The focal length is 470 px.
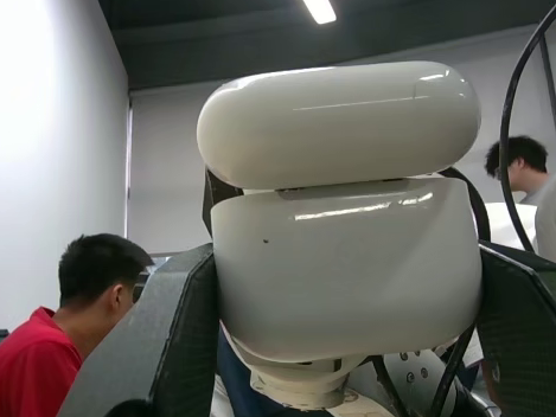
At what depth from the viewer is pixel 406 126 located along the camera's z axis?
0.274 ft

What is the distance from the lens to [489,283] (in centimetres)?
8.9

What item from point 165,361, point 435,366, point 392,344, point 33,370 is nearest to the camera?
point 165,361

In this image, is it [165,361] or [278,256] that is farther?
[278,256]

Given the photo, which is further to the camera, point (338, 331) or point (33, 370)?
point (33, 370)

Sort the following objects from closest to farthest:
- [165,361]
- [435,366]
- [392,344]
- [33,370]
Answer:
[165,361] < [392,344] < [435,366] < [33,370]

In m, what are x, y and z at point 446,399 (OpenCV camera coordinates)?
(0.099, 0.113, 0.269)

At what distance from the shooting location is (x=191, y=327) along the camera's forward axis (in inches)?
3.04

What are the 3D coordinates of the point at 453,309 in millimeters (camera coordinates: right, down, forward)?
(33, 19, 86)

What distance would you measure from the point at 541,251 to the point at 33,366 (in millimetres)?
881

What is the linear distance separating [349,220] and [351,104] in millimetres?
21

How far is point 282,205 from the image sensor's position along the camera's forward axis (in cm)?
9.0

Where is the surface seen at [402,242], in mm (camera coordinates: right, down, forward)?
(23, 7, 88)

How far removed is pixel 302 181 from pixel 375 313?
0.028 meters

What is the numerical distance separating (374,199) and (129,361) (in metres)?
0.051

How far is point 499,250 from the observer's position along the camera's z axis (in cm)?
9.3

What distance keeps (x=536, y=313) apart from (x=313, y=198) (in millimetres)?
43

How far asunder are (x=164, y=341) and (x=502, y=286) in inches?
2.38

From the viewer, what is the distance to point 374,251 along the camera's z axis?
88 mm

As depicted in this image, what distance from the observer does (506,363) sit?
3.19 inches

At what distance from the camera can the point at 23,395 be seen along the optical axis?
0.852 meters

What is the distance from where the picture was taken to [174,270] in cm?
8.7

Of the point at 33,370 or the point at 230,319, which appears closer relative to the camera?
the point at 230,319
